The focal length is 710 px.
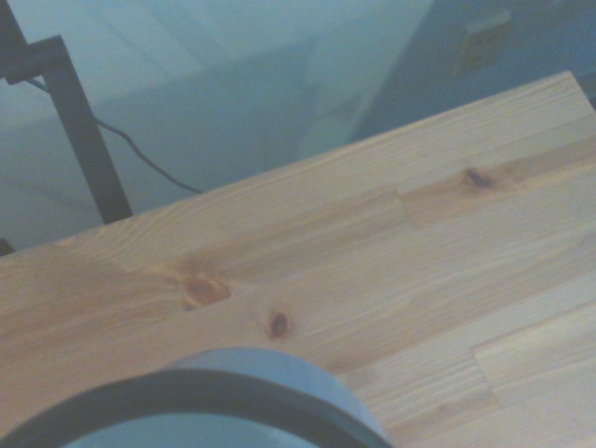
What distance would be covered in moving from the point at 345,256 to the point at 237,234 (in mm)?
83

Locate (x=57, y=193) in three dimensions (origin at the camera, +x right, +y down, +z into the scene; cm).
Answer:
(-36.1, -4.6, 105.3)

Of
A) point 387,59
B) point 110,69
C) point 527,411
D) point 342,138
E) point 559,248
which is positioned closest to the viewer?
point 527,411

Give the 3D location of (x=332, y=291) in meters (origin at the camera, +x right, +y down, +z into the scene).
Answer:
(0.025, 0.050, 0.522)

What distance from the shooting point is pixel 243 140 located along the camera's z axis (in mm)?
1111

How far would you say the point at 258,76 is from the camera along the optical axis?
3.178ft

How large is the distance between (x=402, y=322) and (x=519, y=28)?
0.76 metres

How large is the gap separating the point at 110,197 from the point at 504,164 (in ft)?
1.05

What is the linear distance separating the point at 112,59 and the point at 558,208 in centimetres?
52.5

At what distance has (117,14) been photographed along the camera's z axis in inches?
29.88

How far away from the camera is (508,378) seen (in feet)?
1.66

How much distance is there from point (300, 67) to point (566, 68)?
59.3 centimetres

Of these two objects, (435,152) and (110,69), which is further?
(110,69)

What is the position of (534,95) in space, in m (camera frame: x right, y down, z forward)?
(0.193, -0.105, 0.594)

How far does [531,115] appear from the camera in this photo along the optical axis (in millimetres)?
587

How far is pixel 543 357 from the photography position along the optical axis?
1.681ft

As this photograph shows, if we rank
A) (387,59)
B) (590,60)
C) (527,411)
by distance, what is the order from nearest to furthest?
(527,411), (387,59), (590,60)

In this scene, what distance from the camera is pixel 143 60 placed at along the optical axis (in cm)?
84.4

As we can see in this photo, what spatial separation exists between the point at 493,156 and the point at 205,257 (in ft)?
0.79

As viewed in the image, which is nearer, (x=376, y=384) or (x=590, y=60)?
(x=376, y=384)

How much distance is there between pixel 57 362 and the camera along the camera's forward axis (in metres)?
0.49

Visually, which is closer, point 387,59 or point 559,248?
point 559,248

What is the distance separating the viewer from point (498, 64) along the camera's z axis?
3.963ft
